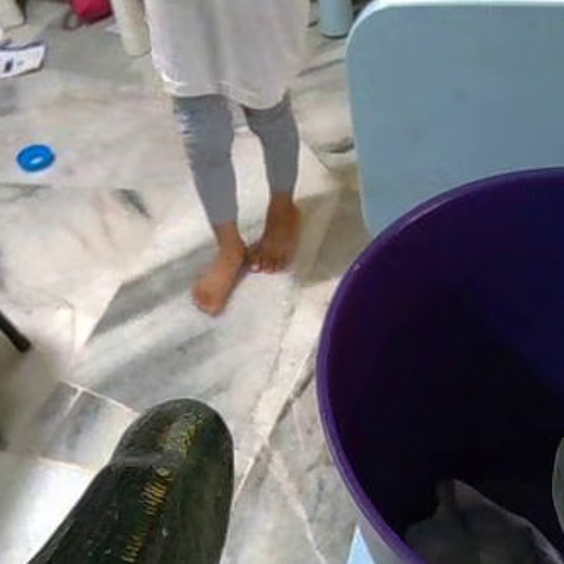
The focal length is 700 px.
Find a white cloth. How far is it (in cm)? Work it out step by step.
Position in the image: (228, 31)
Edge pixels: (152, 41), (303, 41)
Span in the image = 303 − 152 = 151 px
Actual span ≈ 19.8 cm
Depth = focal length × actual span ÷ span in the image = 700 × 19.8 ÷ 151 = 91.8 cm
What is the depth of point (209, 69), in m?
0.925
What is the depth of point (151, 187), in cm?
133.7
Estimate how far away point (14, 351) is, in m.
1.110
